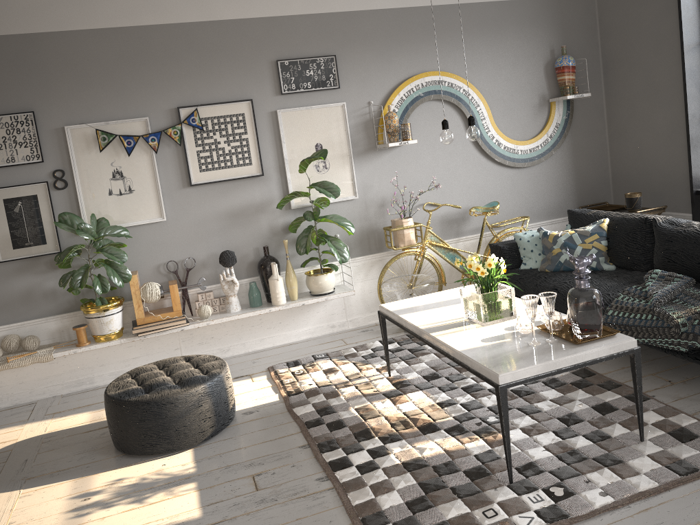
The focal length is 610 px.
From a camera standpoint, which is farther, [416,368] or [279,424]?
[416,368]

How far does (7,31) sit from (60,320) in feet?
6.88

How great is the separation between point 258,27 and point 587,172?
11.0ft

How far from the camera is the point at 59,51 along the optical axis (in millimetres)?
4275

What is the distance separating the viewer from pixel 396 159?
5.17m

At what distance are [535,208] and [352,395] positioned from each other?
112 inches

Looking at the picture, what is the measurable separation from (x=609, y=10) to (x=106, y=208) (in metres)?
4.69

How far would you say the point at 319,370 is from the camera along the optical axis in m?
4.32

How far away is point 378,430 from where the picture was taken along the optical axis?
330cm

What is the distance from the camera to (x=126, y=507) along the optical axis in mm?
2943

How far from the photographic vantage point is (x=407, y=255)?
16.7ft

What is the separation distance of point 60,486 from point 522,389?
2543 millimetres

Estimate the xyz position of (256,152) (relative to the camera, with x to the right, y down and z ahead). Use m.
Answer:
(-0.74, -0.87, 4.78)

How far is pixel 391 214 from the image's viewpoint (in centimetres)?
506

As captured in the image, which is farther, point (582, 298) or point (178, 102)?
point (178, 102)

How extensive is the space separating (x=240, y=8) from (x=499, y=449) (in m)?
3.65

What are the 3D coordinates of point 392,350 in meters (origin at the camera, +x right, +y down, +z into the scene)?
(0.31, 0.64, 4.52)

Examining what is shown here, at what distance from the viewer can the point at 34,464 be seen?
352 cm

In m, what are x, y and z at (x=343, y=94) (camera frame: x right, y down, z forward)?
(-0.05, -1.39, 4.95)

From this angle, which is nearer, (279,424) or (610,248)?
(279,424)

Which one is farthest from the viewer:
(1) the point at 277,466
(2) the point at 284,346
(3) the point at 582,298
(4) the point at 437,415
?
(2) the point at 284,346

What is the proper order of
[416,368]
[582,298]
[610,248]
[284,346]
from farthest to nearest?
[284,346] → [610,248] → [416,368] → [582,298]

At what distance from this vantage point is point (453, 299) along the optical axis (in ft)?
12.4
